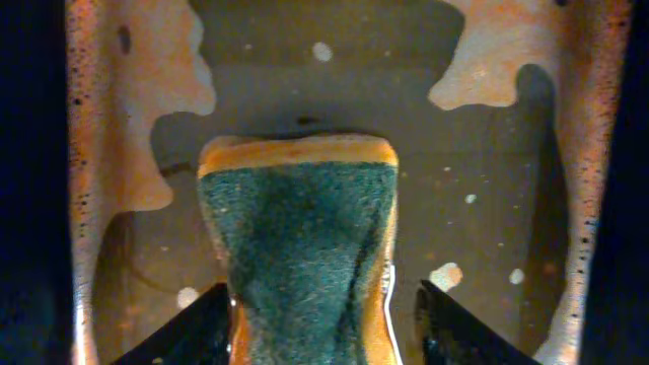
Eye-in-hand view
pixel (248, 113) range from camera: 4.3 inches
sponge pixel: (299, 252)
